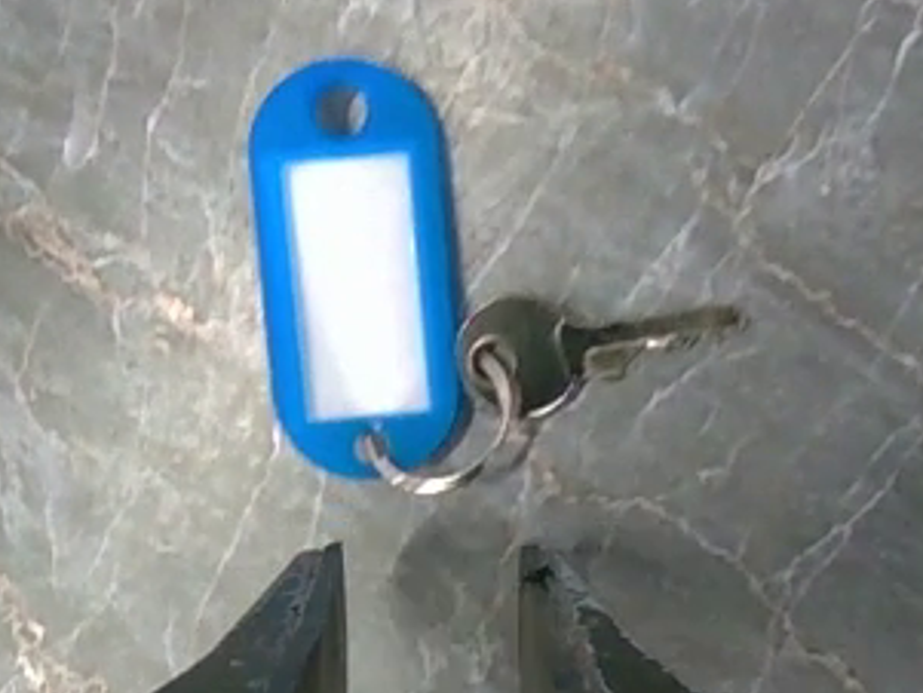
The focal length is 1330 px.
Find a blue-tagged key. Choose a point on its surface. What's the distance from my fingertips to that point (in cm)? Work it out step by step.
Where the fingertips would meet: pixel (430, 577), depth ≈ 15.0 cm
Blue-tagged key: pixel (348, 130), depth ≈ 15.5 cm
Ahead = object depth − fingertip depth = 15.5 − 15.0 = 0.5 cm
Right of the fingertips ≈ -1.0 cm
Down from the fingertips ≈ -5.2 cm
Distance = √(ahead² + right² + down²) = √(0.5² + (-1.0)² + (-5.2)²) = 5.3 cm
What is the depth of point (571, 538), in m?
0.16
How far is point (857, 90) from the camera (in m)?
0.14
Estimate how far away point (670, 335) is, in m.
0.15
